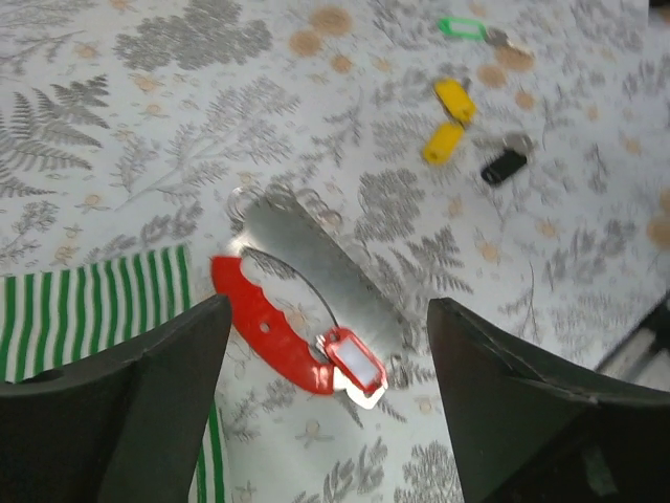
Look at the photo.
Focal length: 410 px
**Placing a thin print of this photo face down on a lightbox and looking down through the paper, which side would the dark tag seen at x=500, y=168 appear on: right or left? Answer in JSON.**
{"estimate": "left"}

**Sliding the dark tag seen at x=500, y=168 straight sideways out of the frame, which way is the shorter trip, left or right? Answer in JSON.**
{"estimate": "right"}

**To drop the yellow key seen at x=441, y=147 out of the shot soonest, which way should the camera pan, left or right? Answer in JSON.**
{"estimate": "left"}

